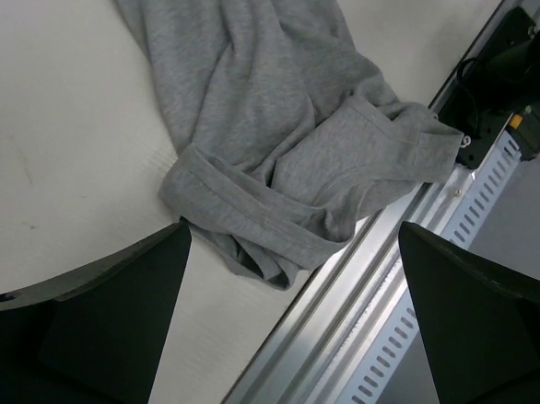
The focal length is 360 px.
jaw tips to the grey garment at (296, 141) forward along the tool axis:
14.0 centimeters
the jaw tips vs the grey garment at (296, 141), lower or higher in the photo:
lower
